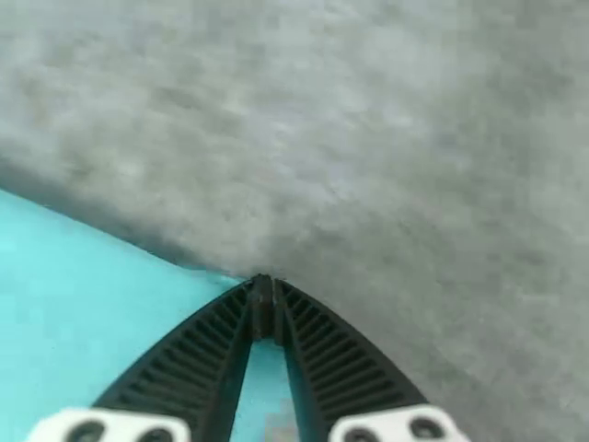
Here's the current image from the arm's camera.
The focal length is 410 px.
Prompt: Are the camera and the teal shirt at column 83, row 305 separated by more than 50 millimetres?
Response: yep

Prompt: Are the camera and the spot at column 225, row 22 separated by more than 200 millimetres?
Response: nope

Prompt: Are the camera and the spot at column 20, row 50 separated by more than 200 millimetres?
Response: nope

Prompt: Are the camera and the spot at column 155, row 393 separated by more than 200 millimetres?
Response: nope

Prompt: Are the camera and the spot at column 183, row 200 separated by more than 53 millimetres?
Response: yep

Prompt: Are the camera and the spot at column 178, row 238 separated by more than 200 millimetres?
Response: nope

